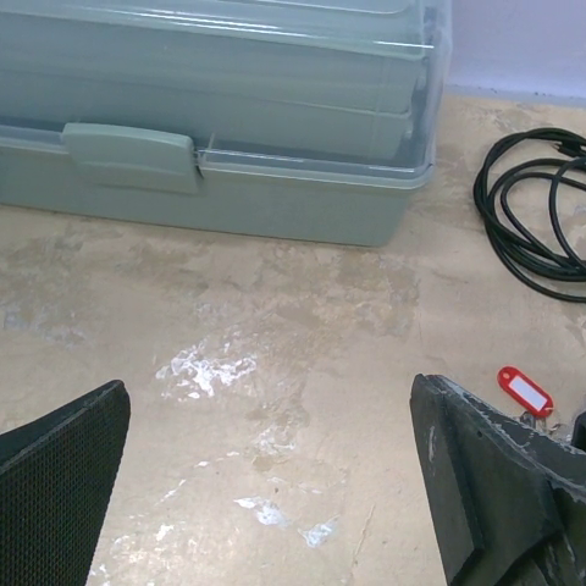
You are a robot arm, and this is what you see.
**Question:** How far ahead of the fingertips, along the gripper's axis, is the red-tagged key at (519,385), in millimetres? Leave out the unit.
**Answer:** 146

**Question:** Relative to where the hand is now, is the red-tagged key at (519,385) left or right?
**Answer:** right

